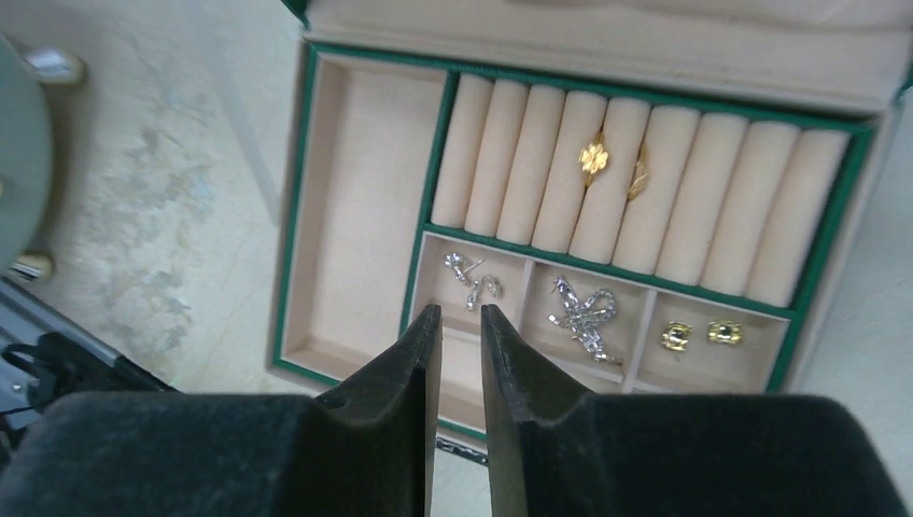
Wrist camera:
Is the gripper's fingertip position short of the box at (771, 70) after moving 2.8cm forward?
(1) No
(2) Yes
2
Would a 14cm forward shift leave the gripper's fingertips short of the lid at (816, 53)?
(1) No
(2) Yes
1
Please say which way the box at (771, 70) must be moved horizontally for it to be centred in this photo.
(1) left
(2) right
1
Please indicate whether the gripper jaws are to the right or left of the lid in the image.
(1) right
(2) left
2
